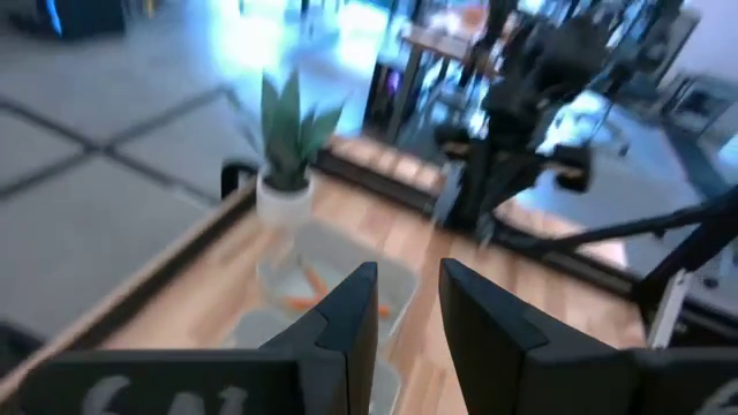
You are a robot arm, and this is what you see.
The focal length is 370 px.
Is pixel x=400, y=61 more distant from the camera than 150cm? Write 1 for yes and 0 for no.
1

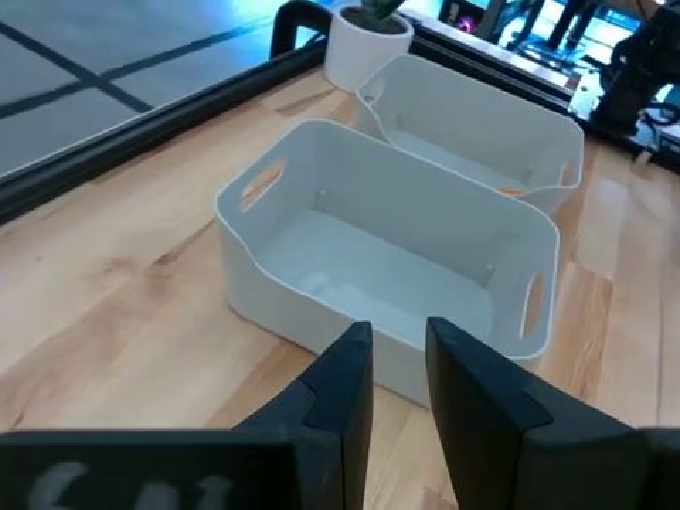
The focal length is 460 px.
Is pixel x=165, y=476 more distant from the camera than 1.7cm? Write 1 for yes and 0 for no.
1

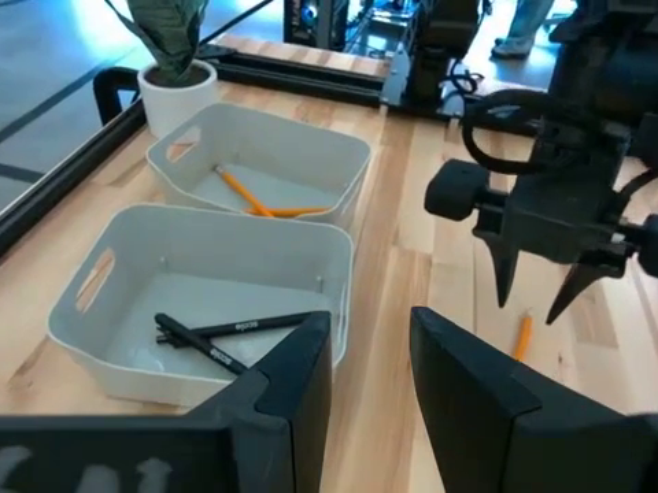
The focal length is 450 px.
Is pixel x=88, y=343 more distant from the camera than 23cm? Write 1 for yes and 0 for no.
1

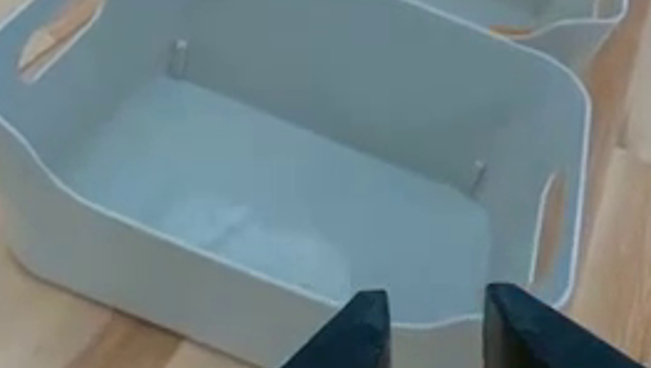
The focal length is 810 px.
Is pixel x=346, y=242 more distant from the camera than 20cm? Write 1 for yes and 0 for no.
1

